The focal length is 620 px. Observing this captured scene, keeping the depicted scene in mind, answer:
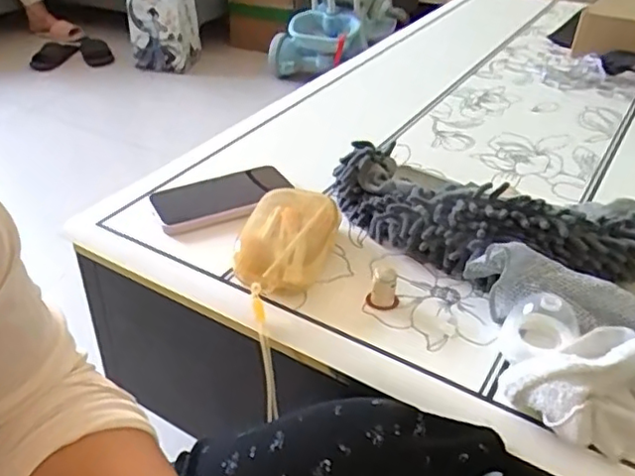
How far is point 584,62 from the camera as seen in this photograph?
1.110m

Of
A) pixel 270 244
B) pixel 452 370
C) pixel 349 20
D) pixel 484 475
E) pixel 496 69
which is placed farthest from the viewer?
pixel 349 20

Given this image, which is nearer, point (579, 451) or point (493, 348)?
point (579, 451)

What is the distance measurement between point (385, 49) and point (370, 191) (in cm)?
50.9

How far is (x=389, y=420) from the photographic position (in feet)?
1.487

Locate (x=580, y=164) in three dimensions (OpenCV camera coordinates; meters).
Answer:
(0.339, -0.095, 0.823)

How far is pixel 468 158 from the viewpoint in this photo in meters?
0.839

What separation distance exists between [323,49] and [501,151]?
4.527 ft

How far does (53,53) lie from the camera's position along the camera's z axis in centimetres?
259.2

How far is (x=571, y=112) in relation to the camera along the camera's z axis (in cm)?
96.5

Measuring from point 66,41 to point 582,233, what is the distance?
2.543 meters

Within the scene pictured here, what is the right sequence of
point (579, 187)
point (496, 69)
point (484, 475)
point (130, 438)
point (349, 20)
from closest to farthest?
point (130, 438), point (484, 475), point (579, 187), point (496, 69), point (349, 20)

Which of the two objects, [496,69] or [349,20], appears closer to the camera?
[496,69]

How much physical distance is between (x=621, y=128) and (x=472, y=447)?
2.128ft

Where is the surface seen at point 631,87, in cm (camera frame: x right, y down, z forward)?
(52.4, -25.1, 107.3)

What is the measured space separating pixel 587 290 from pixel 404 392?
0.617 ft

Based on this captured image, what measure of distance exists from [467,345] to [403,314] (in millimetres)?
63

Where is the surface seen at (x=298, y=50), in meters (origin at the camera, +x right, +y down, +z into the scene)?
(-0.068, -0.654, 2.172)

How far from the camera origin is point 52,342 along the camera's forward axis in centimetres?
31.9

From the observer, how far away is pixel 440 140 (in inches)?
34.41

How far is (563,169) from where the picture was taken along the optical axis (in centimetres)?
81.2

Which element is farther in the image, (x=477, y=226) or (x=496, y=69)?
(x=496, y=69)

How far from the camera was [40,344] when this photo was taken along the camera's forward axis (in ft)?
1.028
